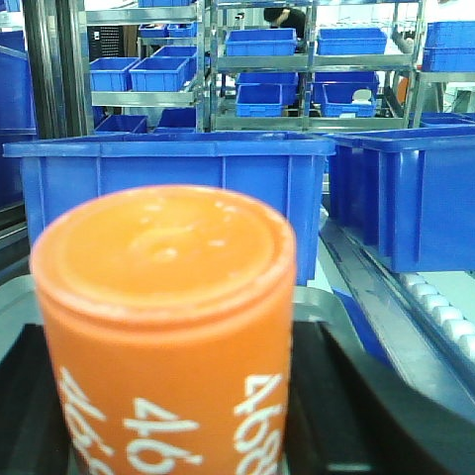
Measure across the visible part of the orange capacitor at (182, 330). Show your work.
Real span ≈ 4.1 cm
Opposite edges: (45, 330), (291, 330)
Apparent span = 291 − 45 = 246 px
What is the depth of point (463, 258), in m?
0.616
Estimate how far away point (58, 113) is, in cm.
99.2
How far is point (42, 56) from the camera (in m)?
0.950
